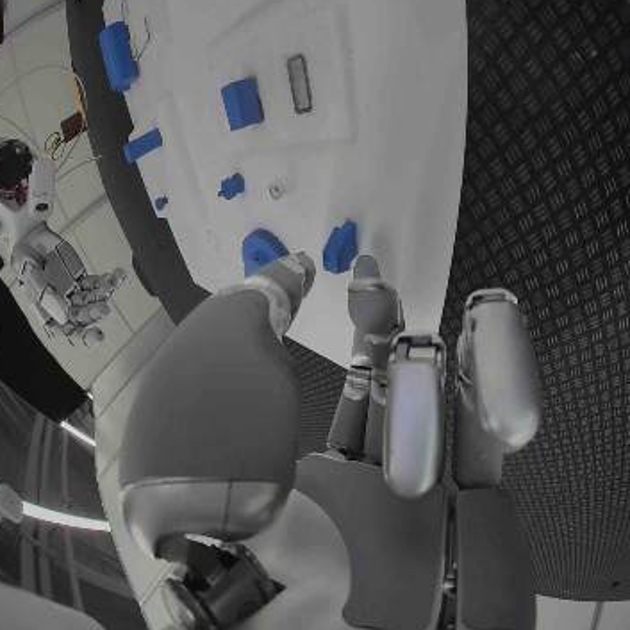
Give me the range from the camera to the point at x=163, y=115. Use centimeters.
17
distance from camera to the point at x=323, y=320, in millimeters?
213
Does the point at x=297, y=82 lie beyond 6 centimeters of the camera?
Yes
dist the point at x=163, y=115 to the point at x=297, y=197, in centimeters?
16
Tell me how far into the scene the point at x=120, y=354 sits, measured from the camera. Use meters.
1.60
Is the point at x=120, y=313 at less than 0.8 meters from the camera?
No
